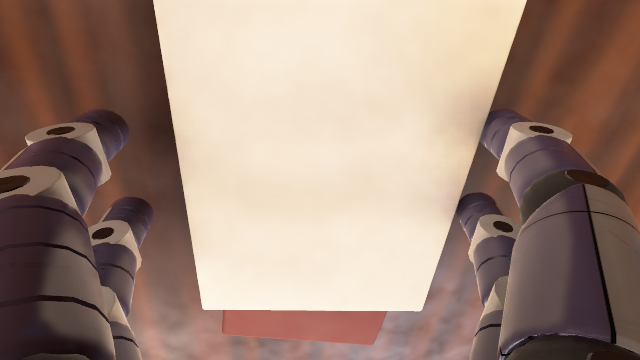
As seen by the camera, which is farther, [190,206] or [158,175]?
[158,175]

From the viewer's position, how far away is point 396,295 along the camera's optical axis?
9.84 inches

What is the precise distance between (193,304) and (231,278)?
0.087 m

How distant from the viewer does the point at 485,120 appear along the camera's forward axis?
0.597 ft

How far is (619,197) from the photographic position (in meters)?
0.100

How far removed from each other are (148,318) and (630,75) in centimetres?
42.7

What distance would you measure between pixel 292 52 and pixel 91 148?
0.104 m

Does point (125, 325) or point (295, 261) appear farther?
point (295, 261)

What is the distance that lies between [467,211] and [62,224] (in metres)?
0.206

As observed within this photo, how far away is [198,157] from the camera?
7.25 inches

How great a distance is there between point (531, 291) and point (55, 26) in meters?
0.249

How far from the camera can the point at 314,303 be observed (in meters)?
0.250

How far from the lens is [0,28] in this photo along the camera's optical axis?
17.5cm

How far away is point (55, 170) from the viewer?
10.6cm

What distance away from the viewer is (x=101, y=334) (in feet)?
0.209

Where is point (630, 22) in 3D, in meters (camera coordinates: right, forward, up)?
(0.189, 0.190, 0.096)

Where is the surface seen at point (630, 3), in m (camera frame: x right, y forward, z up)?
(0.184, 0.185, 0.104)

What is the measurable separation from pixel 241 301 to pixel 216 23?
0.195 m

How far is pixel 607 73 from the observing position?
0.670 ft

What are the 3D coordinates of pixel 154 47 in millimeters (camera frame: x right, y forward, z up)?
(-97, 184, 78)

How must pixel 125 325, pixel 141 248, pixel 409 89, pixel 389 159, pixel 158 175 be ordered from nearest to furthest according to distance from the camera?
pixel 125 325
pixel 409 89
pixel 389 159
pixel 158 175
pixel 141 248

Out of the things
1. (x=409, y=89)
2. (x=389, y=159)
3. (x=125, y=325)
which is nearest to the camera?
(x=125, y=325)

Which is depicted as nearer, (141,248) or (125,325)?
(125,325)
